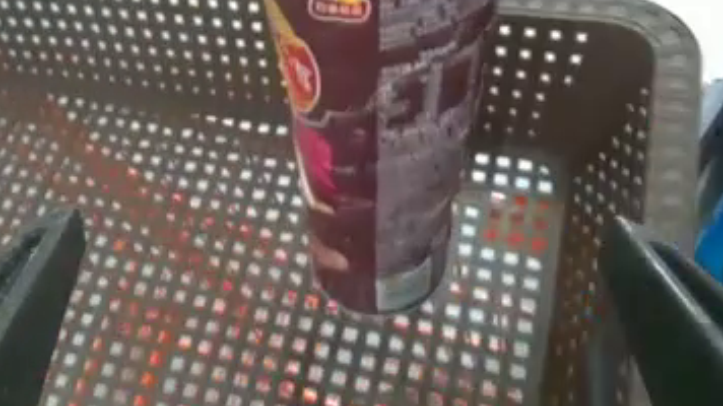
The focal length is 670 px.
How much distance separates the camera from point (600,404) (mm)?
From the lens, point (600,404) is about 247 mm away.

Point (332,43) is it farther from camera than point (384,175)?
No.

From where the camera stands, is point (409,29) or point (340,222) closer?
Between point (340,222) and point (409,29), the nearer to the camera turns out to be point (409,29).

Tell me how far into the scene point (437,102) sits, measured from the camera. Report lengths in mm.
The distance from the camera to point (437,102) is 184 mm.

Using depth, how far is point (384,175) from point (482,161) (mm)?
Measured point to point, point (384,175) and point (482,161) are 171 mm apart.

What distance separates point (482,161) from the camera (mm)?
The camera sees point (482,161) at a depth of 367 mm.

